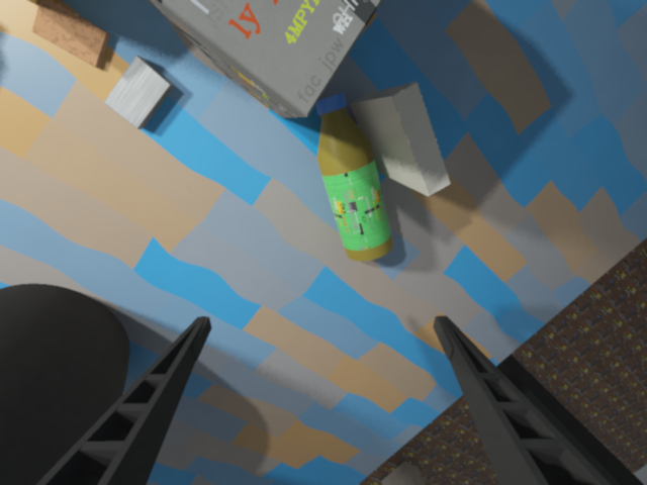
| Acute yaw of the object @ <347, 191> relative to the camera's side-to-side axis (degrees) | 73 |
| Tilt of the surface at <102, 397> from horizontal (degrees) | 82 |
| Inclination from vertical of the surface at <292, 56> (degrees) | 90 |
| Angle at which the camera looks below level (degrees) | 66 |
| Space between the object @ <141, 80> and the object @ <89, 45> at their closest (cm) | 2.2 |
